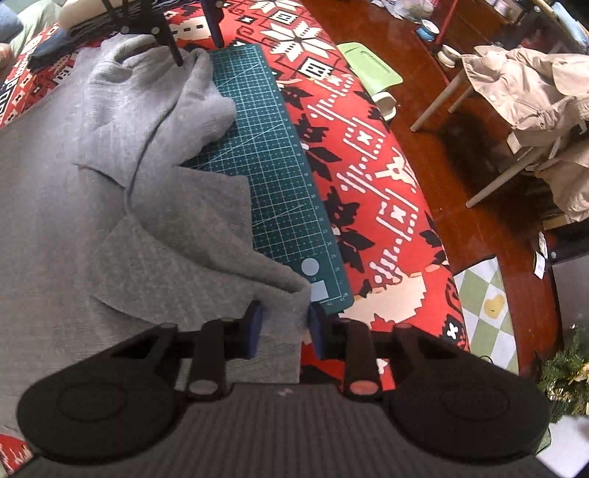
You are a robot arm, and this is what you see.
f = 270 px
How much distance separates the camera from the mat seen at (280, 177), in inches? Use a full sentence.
The depth of the mat seen at (280, 177) is 8.4 in.
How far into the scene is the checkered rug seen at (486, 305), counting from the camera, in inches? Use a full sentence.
The z-distance from the camera to the checkered rug seen at (486, 305) is 27.9 in.
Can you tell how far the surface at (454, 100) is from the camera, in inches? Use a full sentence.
The z-distance from the camera to the surface at (454, 100) is 36.6 in.
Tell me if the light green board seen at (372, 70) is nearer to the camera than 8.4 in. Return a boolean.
False
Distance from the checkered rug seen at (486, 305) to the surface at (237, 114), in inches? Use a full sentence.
The direct distance between the surface at (237, 114) and the checkered rug seen at (486, 305) works out to 35.9 in.
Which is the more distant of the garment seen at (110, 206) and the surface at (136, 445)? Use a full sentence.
Ranking the garment seen at (110, 206) and the surface at (136, 445) by depth, the farther comes out as the garment seen at (110, 206).
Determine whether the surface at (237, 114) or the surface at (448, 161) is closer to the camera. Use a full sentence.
Comparing the surface at (237, 114) with the surface at (448, 161), the nearer to the camera is the surface at (237, 114).
